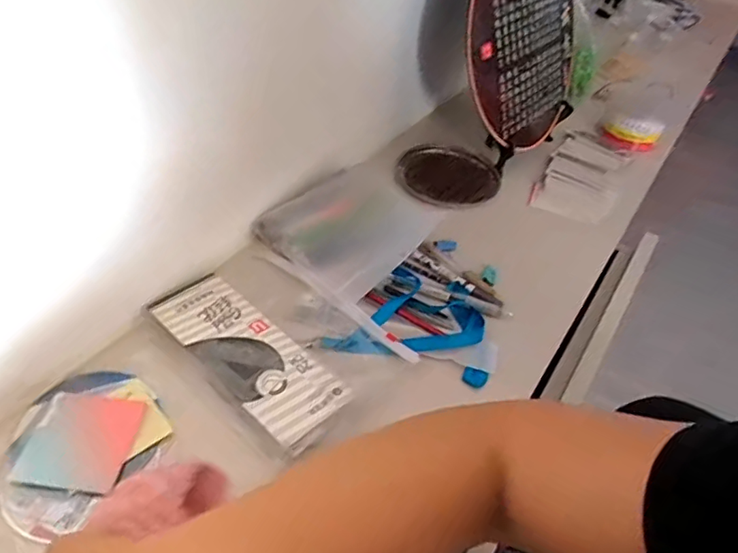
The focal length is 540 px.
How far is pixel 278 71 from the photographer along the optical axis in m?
0.67

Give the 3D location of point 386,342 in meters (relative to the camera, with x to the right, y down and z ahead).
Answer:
(0.017, 0.065, 0.536)

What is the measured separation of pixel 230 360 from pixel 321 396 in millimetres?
91

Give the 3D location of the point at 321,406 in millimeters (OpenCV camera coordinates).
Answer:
(-41, 111, 460)

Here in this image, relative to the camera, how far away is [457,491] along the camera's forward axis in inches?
11.93

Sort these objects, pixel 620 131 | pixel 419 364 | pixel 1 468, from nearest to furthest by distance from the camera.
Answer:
pixel 1 468, pixel 419 364, pixel 620 131

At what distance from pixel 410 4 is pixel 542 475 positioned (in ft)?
2.07

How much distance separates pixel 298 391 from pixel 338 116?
1.294ft

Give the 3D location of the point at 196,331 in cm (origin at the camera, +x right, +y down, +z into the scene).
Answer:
(-16.4, 5.2, 50.7)

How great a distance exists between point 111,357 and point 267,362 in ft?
0.50

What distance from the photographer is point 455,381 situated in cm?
51.6

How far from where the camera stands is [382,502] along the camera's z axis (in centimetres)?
29.6

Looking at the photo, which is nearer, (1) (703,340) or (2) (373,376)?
(2) (373,376)

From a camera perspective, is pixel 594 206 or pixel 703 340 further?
pixel 703 340

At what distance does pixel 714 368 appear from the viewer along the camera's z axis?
3.984ft

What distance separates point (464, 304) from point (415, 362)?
10.5 centimetres

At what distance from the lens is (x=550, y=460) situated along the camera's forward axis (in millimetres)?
292

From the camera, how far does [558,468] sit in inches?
11.36

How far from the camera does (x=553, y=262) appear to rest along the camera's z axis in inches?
28.83

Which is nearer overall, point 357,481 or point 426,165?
point 357,481

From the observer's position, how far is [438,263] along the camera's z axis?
0.63m

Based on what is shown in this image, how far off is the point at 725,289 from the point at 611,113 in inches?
21.76

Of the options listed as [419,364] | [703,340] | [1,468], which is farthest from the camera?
[703,340]
